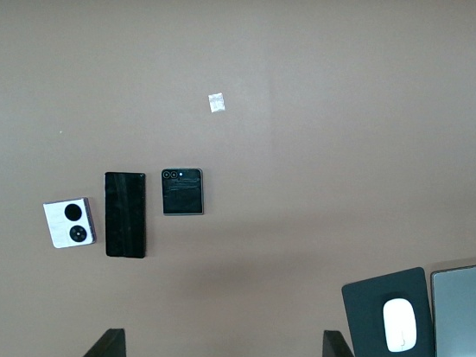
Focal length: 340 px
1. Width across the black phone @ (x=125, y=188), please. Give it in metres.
0.07 metres
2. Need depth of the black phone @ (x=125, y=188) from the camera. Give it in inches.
24 inches
